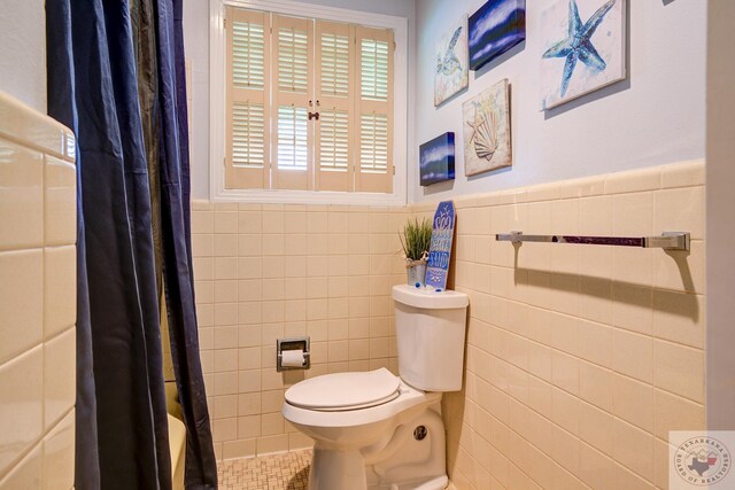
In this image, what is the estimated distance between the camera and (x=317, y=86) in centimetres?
196

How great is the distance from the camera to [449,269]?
1.66m

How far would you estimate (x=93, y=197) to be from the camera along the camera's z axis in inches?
23.9

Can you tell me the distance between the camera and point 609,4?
92 centimetres

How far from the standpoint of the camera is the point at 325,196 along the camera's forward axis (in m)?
2.00

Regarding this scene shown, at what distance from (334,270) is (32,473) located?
5.43ft

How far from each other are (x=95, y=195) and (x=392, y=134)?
1.69 metres

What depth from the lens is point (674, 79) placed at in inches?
31.2

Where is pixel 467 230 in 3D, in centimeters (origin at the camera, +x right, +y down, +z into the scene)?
(41, -6, 154)

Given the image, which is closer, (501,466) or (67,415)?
(67,415)

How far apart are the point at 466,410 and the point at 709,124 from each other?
4.37ft

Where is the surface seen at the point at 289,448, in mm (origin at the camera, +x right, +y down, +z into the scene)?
(-401, 1051, 1930)

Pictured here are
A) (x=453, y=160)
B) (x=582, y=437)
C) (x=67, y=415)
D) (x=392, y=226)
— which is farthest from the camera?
(x=392, y=226)

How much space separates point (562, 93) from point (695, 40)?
334 mm

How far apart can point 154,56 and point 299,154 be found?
2.82 feet

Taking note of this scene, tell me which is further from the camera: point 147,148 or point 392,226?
point 392,226

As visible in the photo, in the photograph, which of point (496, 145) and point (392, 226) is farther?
point (392, 226)

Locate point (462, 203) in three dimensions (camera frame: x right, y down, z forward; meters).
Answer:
(0.40, -0.17, 1.58)

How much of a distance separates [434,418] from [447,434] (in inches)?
4.2

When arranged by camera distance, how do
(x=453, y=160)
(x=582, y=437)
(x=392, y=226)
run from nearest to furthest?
(x=582, y=437), (x=453, y=160), (x=392, y=226)

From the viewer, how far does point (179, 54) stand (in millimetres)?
1412

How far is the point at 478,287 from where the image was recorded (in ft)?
4.80

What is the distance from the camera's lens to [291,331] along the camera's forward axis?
193 cm
